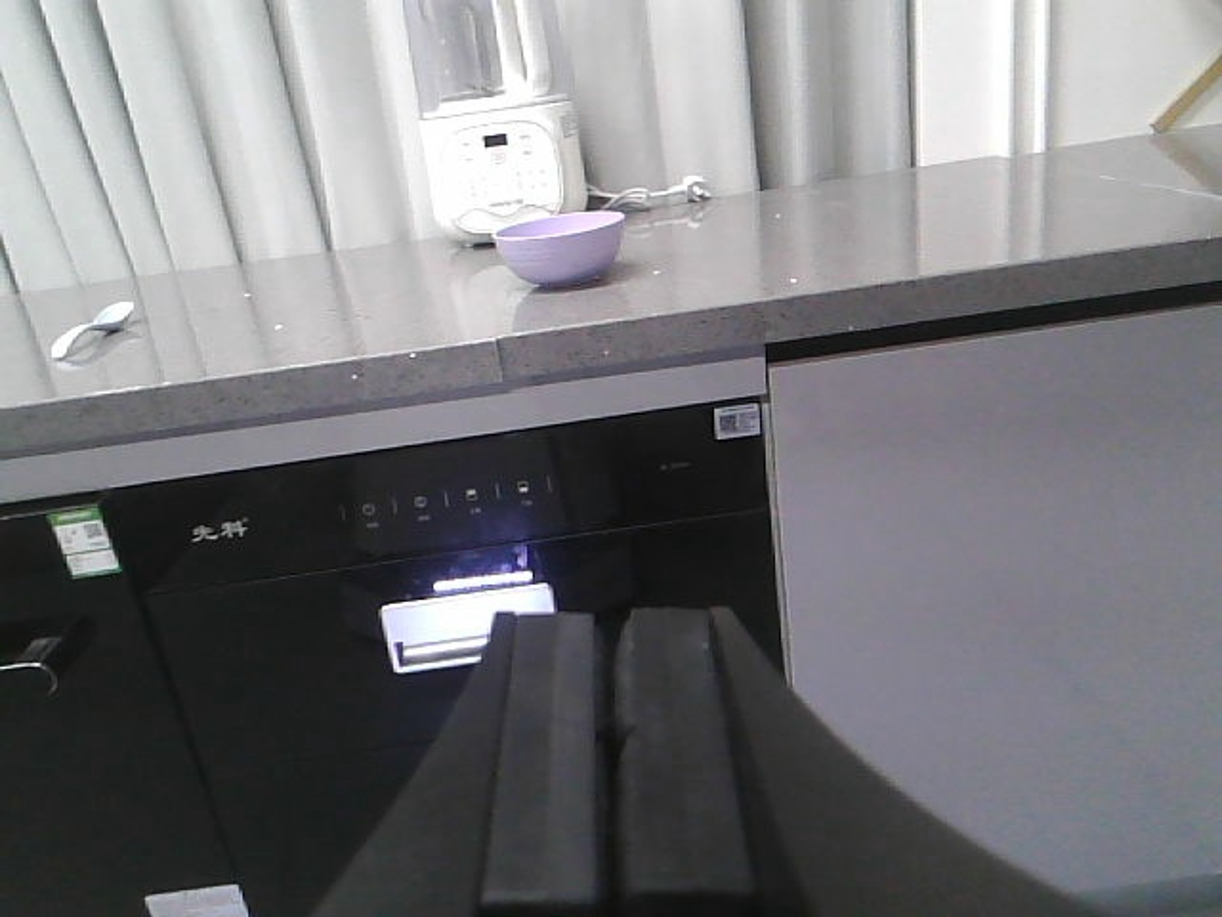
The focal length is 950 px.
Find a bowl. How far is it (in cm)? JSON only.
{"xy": [562, 249], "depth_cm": 90.2}
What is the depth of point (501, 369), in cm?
80.8
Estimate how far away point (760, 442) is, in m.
0.850
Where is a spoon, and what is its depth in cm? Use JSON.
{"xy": [117, 314], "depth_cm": 105.0}
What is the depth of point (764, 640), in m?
0.918
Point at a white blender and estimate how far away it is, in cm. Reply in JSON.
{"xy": [499, 119], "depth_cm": 117.2}
